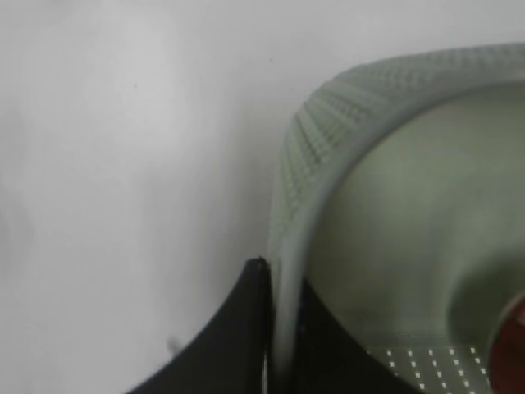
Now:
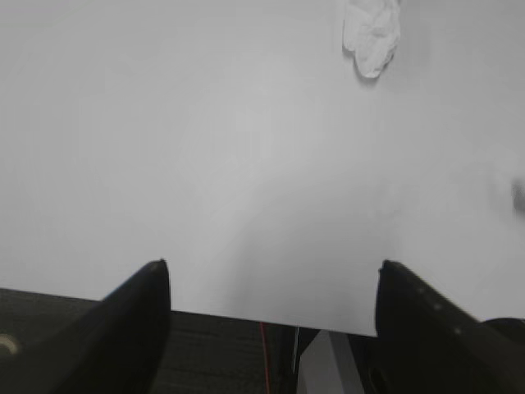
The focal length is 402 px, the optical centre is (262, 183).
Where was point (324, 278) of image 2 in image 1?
out of view
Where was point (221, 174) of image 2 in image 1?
out of view
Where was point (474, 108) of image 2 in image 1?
[118, 292]
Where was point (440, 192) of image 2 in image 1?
[105, 382]
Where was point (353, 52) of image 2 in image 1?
out of view
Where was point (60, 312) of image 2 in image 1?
out of view
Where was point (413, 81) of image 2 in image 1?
[39, 280]
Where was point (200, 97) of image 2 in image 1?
out of view
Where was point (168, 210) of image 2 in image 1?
out of view
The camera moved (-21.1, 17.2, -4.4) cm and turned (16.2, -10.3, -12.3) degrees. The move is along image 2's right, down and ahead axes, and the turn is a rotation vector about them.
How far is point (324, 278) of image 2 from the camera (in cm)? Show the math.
Match in image 1: out of view, so can't triangulate
Estimated depth ≈ 28.0 cm
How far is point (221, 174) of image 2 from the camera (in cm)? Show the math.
Match in image 1: out of view, so can't triangulate
Estimated depth ≈ 28.7 cm
